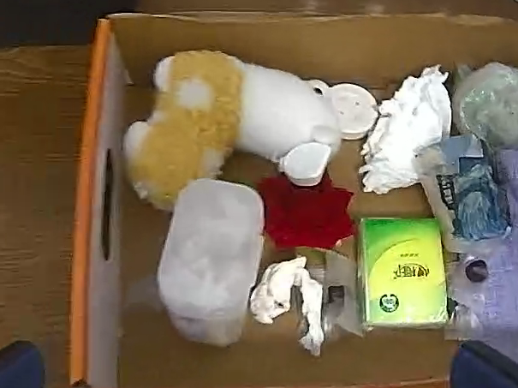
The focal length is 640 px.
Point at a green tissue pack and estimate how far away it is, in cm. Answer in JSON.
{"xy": [402, 272], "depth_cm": 35.8}
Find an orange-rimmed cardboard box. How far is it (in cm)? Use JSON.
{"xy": [90, 199], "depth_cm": 32.4}
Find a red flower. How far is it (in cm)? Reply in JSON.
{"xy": [308, 208], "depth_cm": 37.0}
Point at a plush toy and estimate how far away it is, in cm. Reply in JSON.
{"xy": [218, 122], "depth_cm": 37.3}
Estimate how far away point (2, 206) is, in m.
0.394
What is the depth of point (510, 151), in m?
0.383
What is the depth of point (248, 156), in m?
0.410
